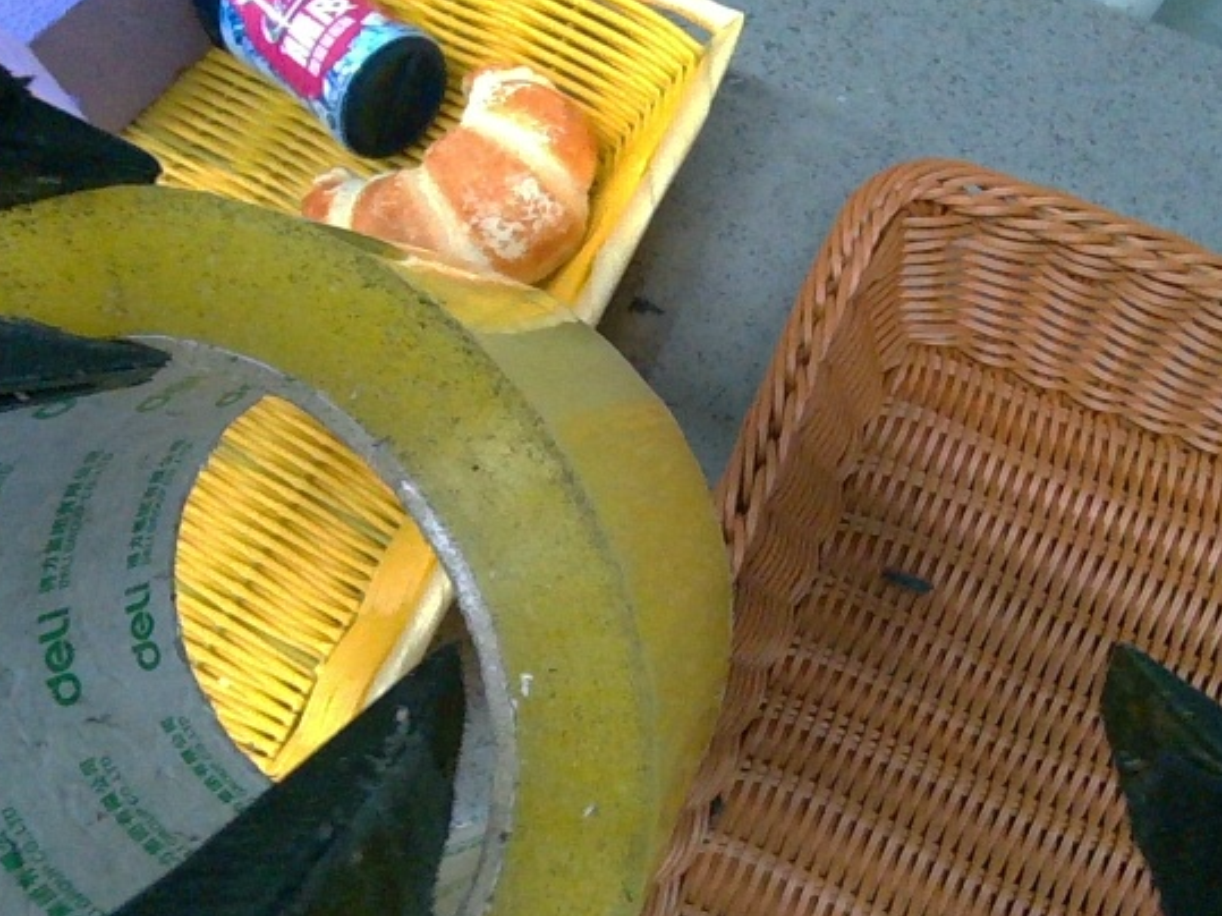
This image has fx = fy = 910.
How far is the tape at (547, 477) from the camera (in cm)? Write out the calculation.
Actual size ≈ 8.1 cm
Edges: (211, 197), (649, 872)
Apparent size = √((649 − 211)² + (872 − 197)²) = 805 px
Depth = focal length × actual size / apparent size = 910 × 8.1 / 805 = 9.2 cm
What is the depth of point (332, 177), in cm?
29.8
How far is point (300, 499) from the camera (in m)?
0.296
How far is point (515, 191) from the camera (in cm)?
27.3
